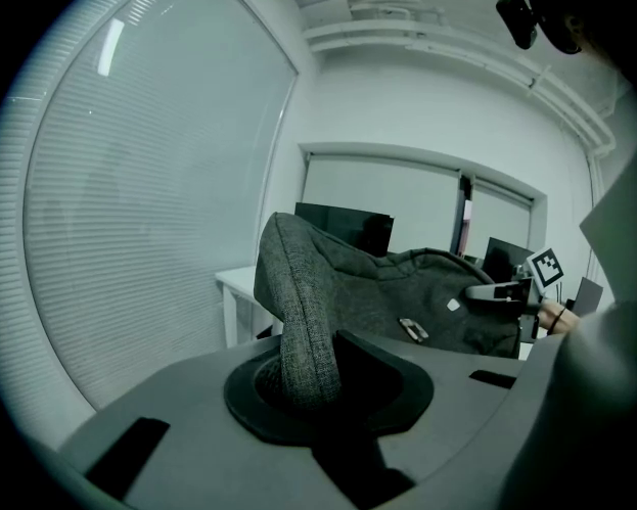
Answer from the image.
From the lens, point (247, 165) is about 82.3 centimetres away.
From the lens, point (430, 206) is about 99.5 centimetres away.
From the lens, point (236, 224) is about 87.8 centimetres away.
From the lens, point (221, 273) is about 80.3 centimetres away.
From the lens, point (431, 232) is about 100.8 centimetres away.
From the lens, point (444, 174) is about 92.6 centimetres away.
